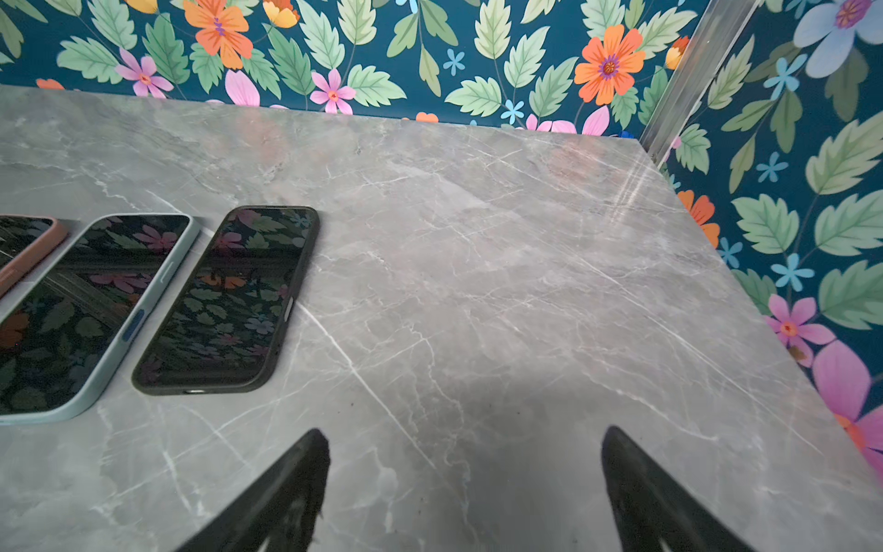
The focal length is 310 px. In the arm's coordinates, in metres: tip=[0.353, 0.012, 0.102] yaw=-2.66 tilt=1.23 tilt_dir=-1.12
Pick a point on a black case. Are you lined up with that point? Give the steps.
Black case: at (163, 388)
Going straight down, the gripper lands at: (444, 501)
Offset right in the image ≈ -0.160 m
Offset up in the image ≈ 0.046 m
Image right, in the arm's axes = (cos(yaw), sin(yaw)) = (cos(-2.66), sin(-2.66)) = (-0.886, -0.463)
Image up, in the arm's axes = (-sin(yaw), cos(yaw)) = (0.463, -0.886)
Move = offset right × image right + offset up × image up = -0.160 × (-0.886, -0.463) + 0.046 × (0.463, -0.886) = (0.163, 0.033) m
Target = tip + move = (0.353, 0.012) + (0.163, 0.033) = (0.516, 0.045) m
Distance to move = √(0.163² + 0.033²) = 0.166 m
Lined up (within 0.02 m)? 0.166 ≥ 0.02, so no
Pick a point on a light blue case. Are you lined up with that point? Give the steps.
Light blue case: at (142, 311)
Going straight down, the gripper lands at: (444, 501)
Offset right in the image ≈ -0.200 m
Offset up in the image ≈ 0.092 m
Image right, in the arm's axes = (cos(yaw), sin(yaw)) = (cos(-2.66), sin(-2.66)) = (-0.886, -0.463)
Image up, in the arm's axes = (-sin(yaw), cos(yaw)) = (0.463, -0.886)
Move = offset right × image right + offset up × image up = -0.200 × (-0.886, -0.463) + 0.092 × (0.463, -0.886) = (0.220, 0.011) m
Target = tip + move = (0.353, 0.012) + (0.220, 0.011) = (0.573, 0.023) m
Distance to move = √(0.220² + 0.011²) = 0.220 m
Lined up (within 0.02 m)? 0.220 ≥ 0.02, so no
